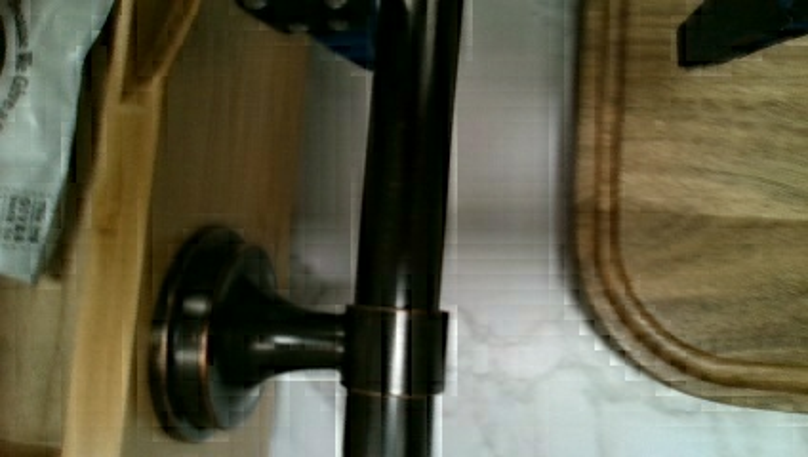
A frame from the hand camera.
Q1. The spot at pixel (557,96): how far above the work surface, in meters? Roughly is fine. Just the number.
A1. 0.00

